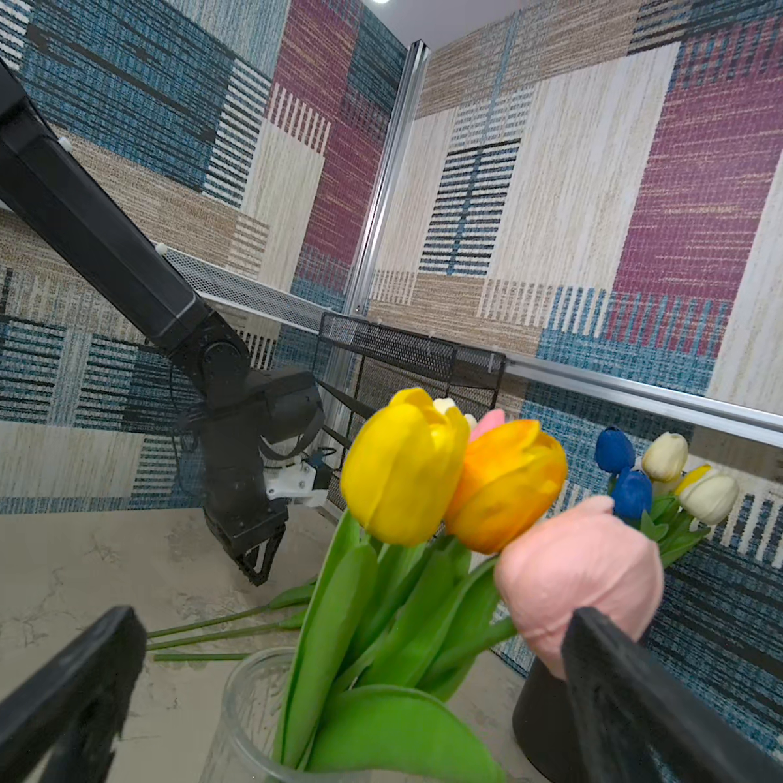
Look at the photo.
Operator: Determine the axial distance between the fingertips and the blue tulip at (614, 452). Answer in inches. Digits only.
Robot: 11.6
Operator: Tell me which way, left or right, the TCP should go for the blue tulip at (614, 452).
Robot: right
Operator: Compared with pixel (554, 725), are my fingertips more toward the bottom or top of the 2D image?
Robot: top
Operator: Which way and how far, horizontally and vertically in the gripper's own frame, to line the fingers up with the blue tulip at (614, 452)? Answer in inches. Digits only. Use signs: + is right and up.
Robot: 10.2, -6.3
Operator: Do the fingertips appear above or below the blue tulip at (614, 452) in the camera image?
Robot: below
